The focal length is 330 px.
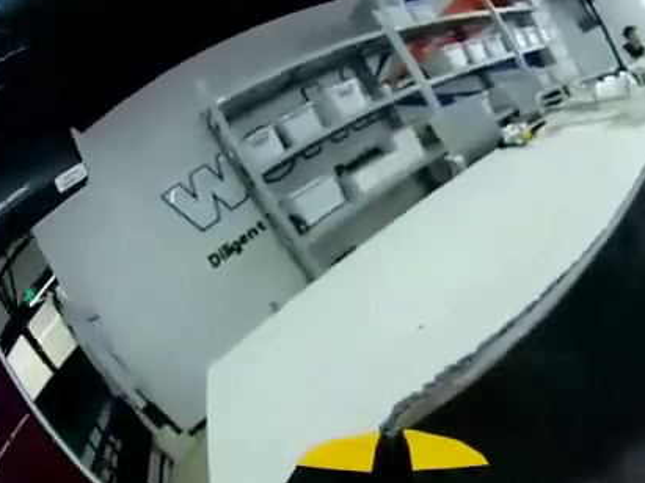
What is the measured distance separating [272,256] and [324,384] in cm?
223.6

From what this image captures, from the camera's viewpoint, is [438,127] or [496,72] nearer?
[438,127]

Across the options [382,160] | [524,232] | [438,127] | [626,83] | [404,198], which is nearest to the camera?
[524,232]

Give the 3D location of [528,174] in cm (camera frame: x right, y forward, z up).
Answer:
(59.2, 83.8, 21.8)

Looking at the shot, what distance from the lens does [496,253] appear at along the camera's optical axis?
0.574 m

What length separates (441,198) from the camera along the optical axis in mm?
1097

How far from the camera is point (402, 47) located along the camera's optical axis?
7.589 ft

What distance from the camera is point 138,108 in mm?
2367

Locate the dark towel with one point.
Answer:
(617,336)

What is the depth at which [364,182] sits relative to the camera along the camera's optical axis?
249.9 centimetres

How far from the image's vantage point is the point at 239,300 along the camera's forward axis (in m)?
2.650

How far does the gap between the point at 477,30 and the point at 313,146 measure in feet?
9.075

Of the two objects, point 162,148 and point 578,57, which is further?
point 578,57

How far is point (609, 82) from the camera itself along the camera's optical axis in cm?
76.2

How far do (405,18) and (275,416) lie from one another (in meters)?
3.079

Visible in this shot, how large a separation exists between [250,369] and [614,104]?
1425 millimetres

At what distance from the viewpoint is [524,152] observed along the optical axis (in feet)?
3.442

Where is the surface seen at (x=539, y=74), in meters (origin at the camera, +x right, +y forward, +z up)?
(2.385, 2.970, 2.109)

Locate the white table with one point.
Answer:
(413,289)
